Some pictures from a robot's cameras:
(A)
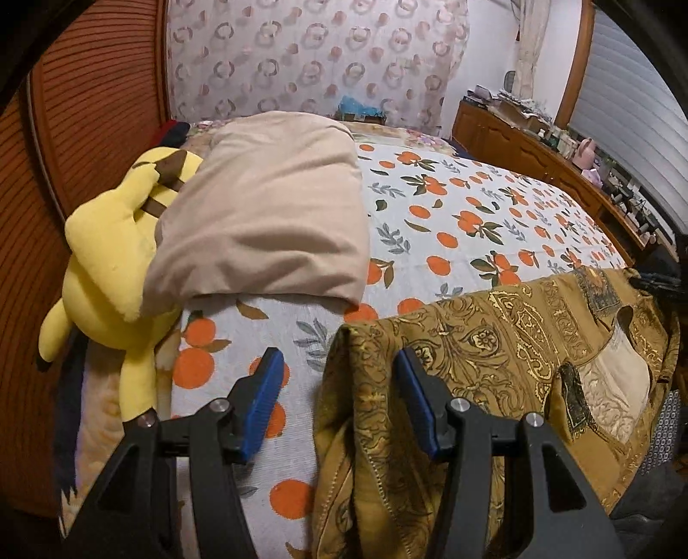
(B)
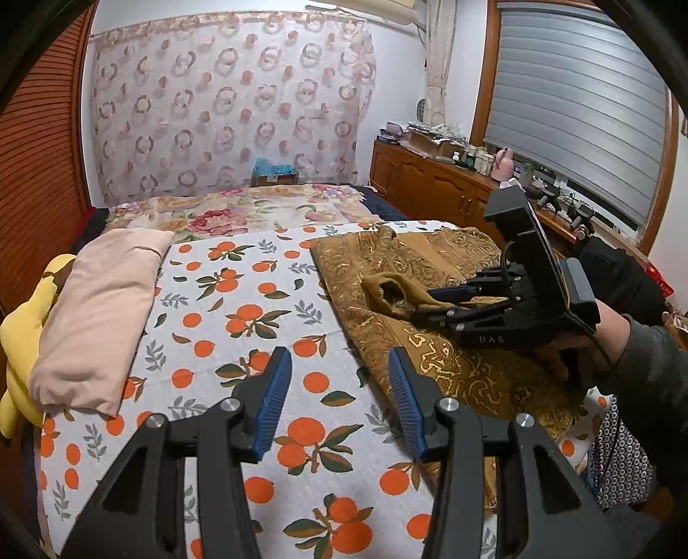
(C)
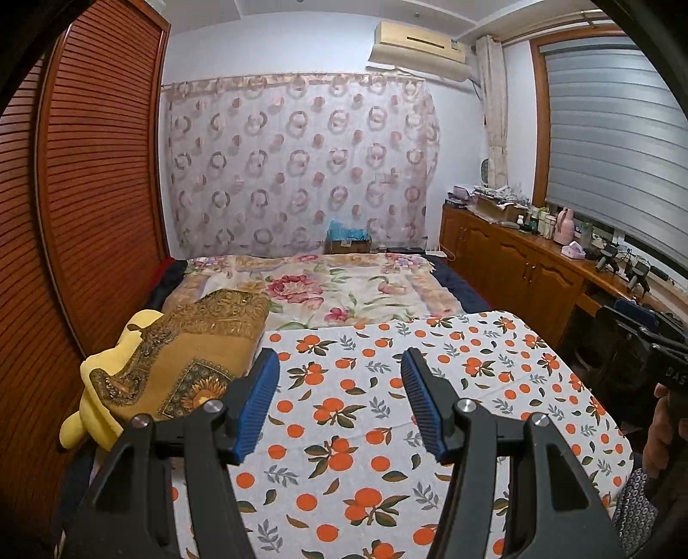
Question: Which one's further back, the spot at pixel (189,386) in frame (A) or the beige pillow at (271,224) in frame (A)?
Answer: The beige pillow at (271,224) in frame (A) lies farther out.

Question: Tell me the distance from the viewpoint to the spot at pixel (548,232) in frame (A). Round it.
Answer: 27 cm, roughly.

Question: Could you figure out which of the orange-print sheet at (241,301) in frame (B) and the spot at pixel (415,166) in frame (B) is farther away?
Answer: The spot at pixel (415,166) in frame (B) sits farther back.

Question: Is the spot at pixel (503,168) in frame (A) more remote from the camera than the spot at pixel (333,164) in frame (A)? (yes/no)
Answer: yes

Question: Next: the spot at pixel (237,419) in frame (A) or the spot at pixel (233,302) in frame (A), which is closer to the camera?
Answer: The spot at pixel (237,419) in frame (A), it seems.

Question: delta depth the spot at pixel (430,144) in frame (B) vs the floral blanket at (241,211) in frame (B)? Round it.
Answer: About 47 cm further away.

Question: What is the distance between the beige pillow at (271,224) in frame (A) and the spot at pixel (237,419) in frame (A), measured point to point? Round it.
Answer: It's about 11 cm.

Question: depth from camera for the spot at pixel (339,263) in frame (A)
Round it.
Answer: The depth is 15 cm.

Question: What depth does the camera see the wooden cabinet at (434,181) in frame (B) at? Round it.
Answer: I'd estimate 160 cm.

